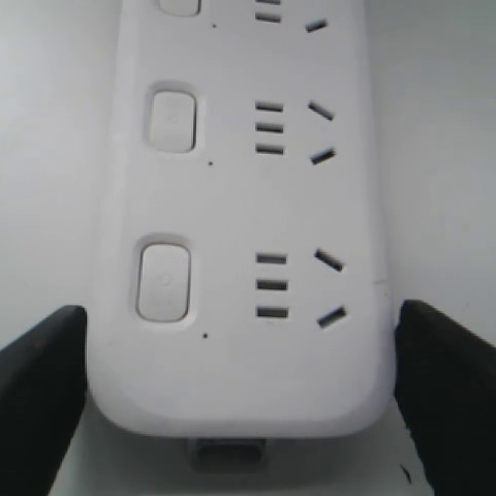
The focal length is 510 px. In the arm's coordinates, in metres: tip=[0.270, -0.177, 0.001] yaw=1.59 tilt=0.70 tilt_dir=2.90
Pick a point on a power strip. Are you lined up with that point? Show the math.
Power strip: at (249, 207)
Where the gripper would land, going straight down: (244, 360)
Gap right in the image ≈ 0.000 m
Gap up in the image ≈ 0.036 m
Image right, in the arm's axes = (cos(yaw), sin(yaw)) = (cos(1.59), sin(1.59)) = (-0.019, 1.000)
Image up, in the arm's axes = (-sin(yaw), cos(yaw)) = (-1.000, -0.019)
Move = gap right · image right + gap up · image up = 0.000 · (-0.019, 1.000) + 0.036 · (-1.000, -0.019) = (-0.036, -0.001) m
Goal = tip + move = (0.270, -0.177) + (-0.036, -0.001) = (0.234, -0.178) m
Distance to move = √((-0.036)² + (-0.001)²) = 0.036 m
Lined up (within 0.02 m)? 0.036 ≥ 0.02, so no
